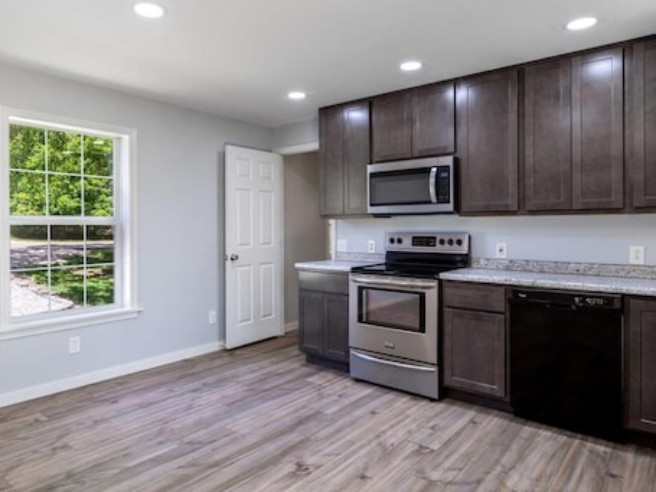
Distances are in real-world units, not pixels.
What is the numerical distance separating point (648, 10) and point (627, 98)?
53 cm

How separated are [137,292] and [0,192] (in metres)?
1.30

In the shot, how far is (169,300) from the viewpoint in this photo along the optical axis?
412 centimetres

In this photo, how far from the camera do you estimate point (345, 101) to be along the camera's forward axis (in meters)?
4.06

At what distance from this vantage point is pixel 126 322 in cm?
380

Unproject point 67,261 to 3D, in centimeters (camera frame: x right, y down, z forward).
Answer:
(-210, 12, 350)

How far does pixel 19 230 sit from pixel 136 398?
1523 millimetres

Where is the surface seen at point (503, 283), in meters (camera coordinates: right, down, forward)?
(1.15, 0.24, 2.95)

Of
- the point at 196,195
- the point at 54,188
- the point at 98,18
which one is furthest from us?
the point at 196,195

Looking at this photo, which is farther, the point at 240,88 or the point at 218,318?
the point at 218,318

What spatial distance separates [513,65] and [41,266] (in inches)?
151

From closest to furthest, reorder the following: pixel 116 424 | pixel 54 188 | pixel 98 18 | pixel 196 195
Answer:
1. pixel 98 18
2. pixel 116 424
3. pixel 54 188
4. pixel 196 195

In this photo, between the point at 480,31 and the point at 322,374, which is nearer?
the point at 480,31

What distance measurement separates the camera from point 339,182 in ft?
13.7

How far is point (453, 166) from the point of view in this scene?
342cm

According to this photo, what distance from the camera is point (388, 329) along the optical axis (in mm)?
3471

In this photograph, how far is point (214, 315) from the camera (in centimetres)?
453

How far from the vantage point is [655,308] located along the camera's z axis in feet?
8.10

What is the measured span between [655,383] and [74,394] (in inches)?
151

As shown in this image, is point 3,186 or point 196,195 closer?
point 3,186

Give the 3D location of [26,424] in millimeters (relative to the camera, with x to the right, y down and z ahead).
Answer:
(-1942, 1147, 2836)

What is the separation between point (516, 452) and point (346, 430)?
98 centimetres

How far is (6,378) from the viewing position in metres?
3.11
